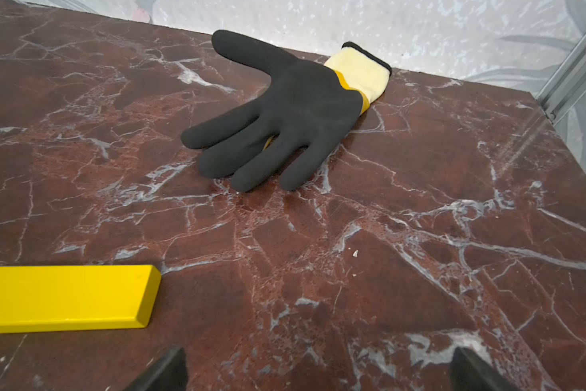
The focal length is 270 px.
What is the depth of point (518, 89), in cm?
38.3
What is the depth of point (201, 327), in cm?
15.8
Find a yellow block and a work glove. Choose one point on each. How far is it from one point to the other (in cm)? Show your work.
Yellow block: pixel (4, 298), depth ≈ 14.2 cm
Work glove: pixel (305, 112), depth ≈ 24.6 cm
Offset in the image plane ≈ 19.9 cm
Depth offset = 24.6 - 14.2 = 10.4 cm
Straight-line distance = sqrt(offset in the image plane^2 + depth offset^2) = sqrt(19.9^2 + 10.4^2) = 22.5 cm
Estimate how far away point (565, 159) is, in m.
0.299
